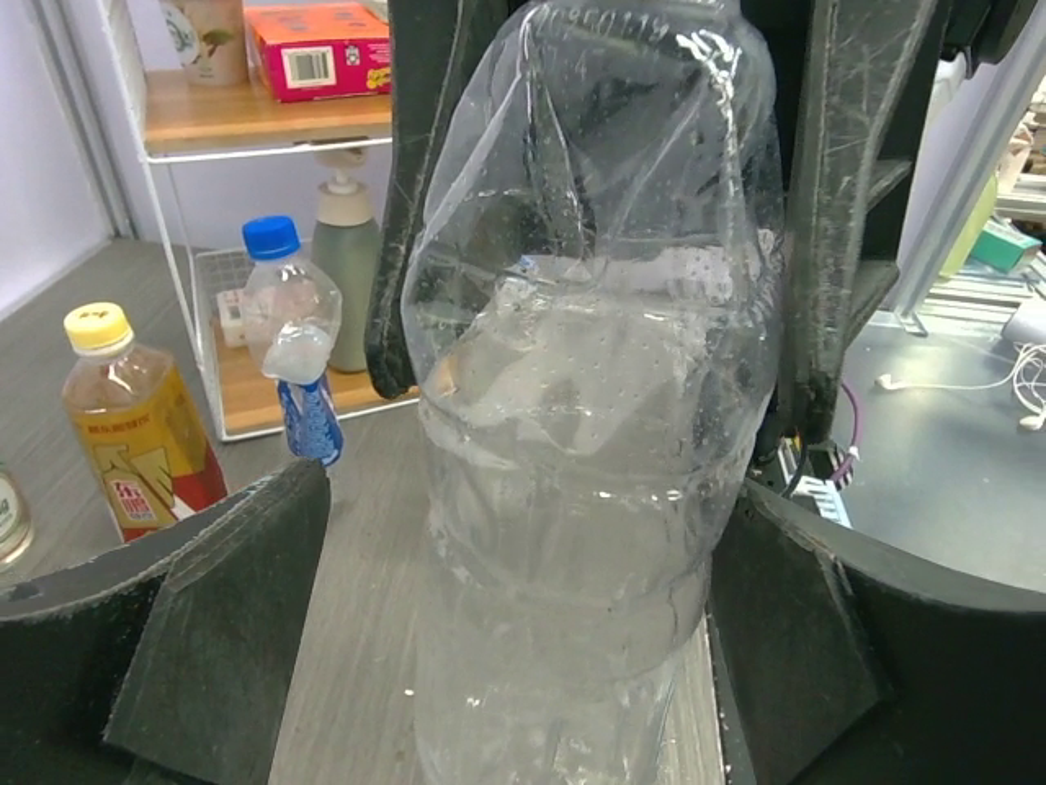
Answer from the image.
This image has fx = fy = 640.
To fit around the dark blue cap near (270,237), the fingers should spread 2.9 cm.
